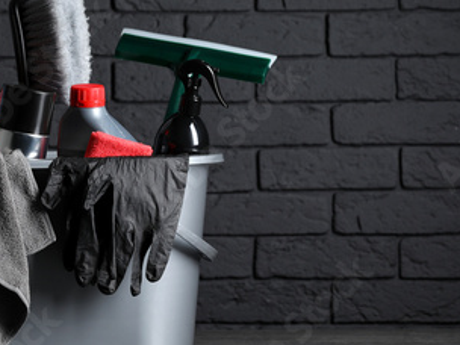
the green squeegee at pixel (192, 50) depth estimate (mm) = 1771
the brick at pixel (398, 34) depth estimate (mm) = 2052
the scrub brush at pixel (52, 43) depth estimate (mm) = 1741
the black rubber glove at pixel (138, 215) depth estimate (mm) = 1615
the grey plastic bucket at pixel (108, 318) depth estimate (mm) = 1646
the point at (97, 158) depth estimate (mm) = 1613
